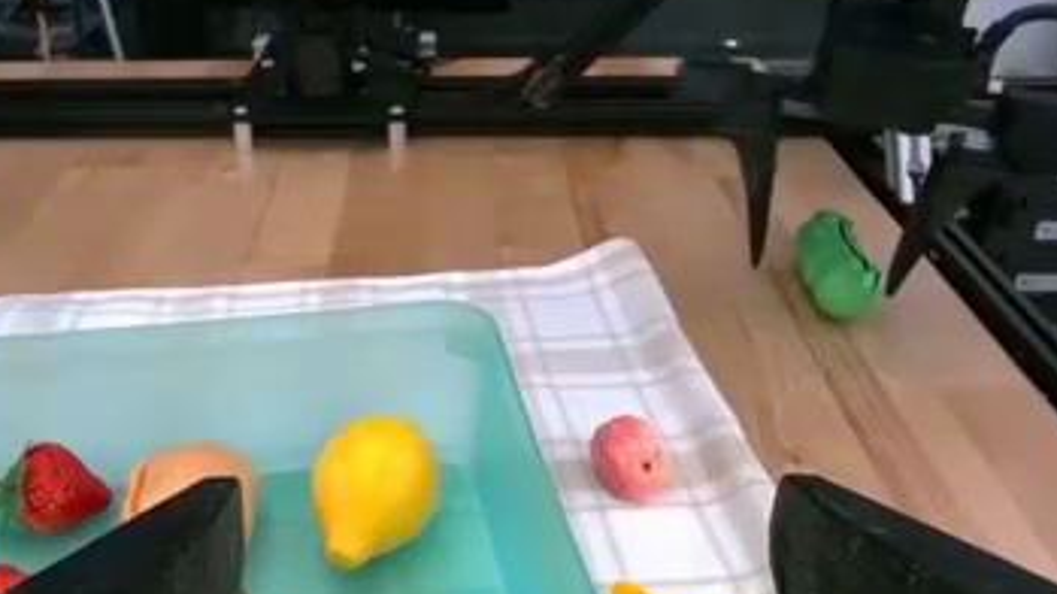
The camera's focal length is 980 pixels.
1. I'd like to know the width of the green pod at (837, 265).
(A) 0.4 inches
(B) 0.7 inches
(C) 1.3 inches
(C) 1.3 inches
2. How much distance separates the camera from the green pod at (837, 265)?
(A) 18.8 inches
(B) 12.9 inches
(A) 18.8 inches
